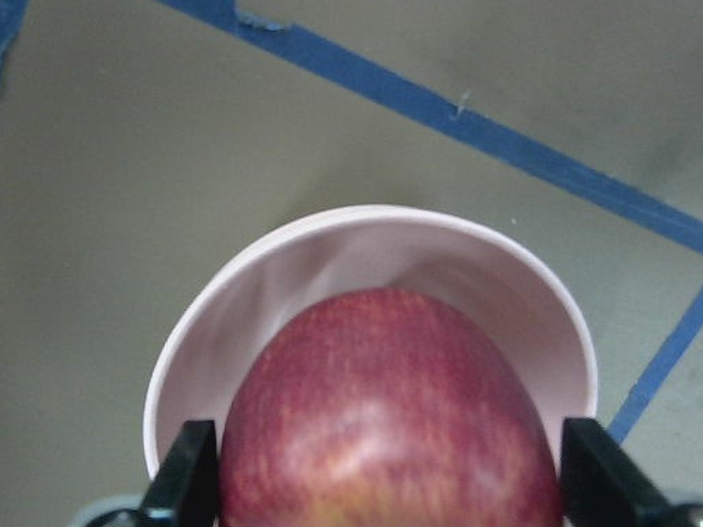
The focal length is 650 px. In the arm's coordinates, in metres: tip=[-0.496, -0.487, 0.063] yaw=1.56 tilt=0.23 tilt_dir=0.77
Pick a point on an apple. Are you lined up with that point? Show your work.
Apple: pixel (391, 444)
Where the gripper would land: (386, 446)
Offset right in the image ≈ -0.006 m
Offset up in the image ≈ 0.022 m
Image right, in the arm's axes = (cos(yaw), sin(yaw)) = (cos(1.56), sin(1.56)) = (0.011, 1.000)
Image up, in the arm's axes = (-sin(yaw), cos(yaw)) = (-1.000, 0.011)
Move = offset right * image right + offset up * image up = -0.006 * (0.011, 1.000) + 0.022 * (-1.000, 0.011) = (-0.022, -0.006) m
Target = tip + move = (-0.496, -0.487) + (-0.022, -0.006) = (-0.518, -0.493) m
Distance to move = sqrt((-0.022)^2 + (-0.006)^2) = 0.023 m
Lined up (within 0.02 m)? 0.023 >= 0.02, so no
